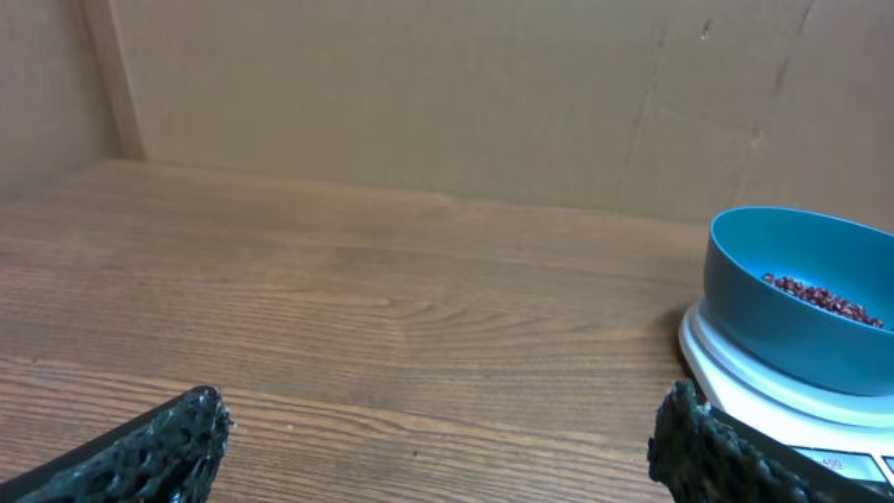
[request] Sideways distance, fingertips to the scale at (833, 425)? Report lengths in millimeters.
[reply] I'd say 240 millimeters to the right.
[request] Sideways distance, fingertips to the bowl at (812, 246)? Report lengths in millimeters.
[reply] I'd say 301 millimeters to the right.
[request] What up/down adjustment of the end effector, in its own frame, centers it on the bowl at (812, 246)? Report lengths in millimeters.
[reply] Go 87 millimeters down.
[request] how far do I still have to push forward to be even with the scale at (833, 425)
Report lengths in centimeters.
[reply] Around 13.3 centimeters to go.
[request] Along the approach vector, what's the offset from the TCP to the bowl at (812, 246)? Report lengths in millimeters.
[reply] Around 266 millimeters to go.
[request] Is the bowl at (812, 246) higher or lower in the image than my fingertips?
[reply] The bowl at (812, 246) is higher in the image.
